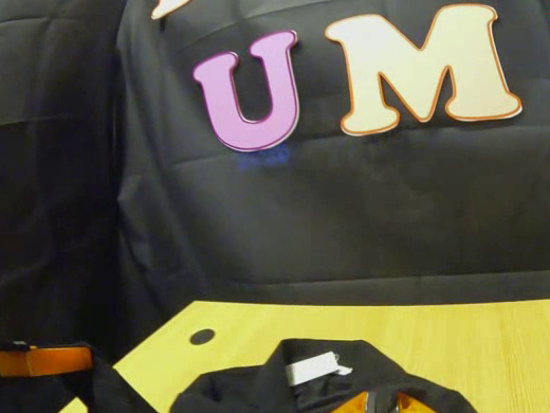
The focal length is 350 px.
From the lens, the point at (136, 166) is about 1.012 m away.
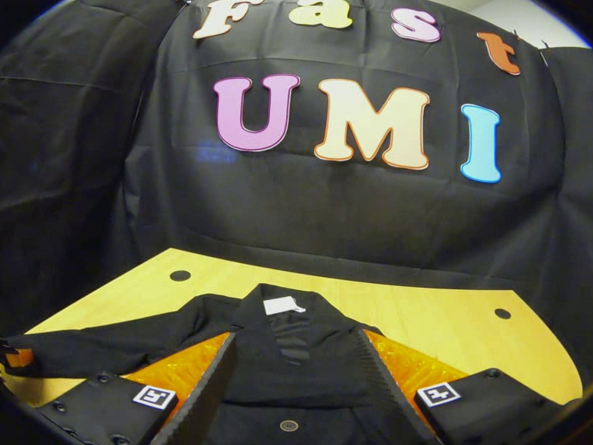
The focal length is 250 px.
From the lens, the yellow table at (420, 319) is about 0.441 m away.
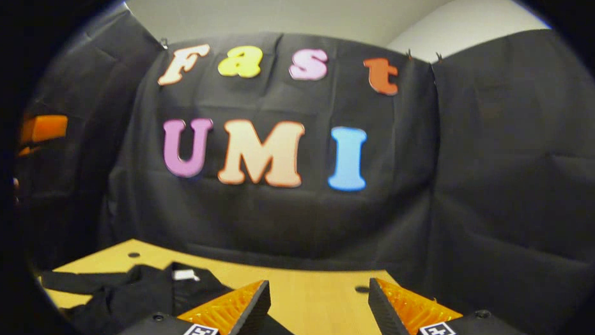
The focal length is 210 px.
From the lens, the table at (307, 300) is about 0.465 m away.
